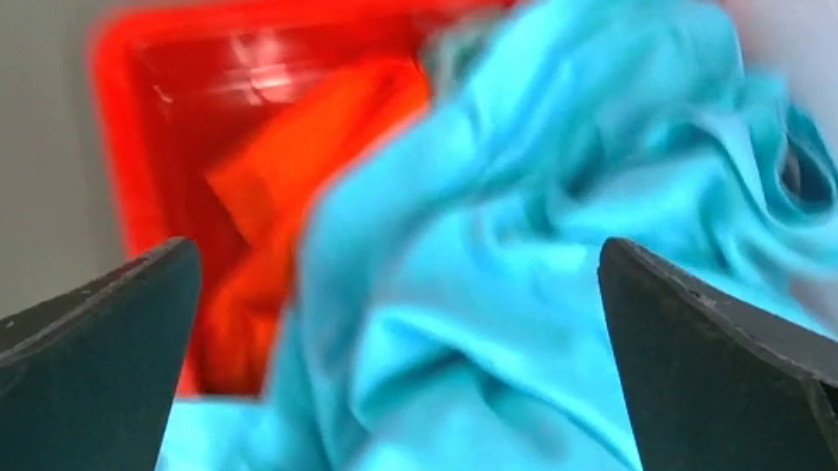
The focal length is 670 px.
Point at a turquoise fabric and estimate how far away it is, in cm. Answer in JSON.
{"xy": [442, 417], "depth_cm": 23.7}
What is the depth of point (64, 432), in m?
0.09
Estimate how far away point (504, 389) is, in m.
0.25
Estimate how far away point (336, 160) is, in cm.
31.7
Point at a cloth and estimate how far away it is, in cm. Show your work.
Pixel: (268, 184)
Edges: (197, 341), (361, 62)
Apparent size = sqrt((361 - 197)^2 + (341 - 62)^2) = 324 px
Real size ≈ 14.6 cm
Distance = focal length * real size / apparent size = 670 * 14.6 / 324 = 30.2 cm
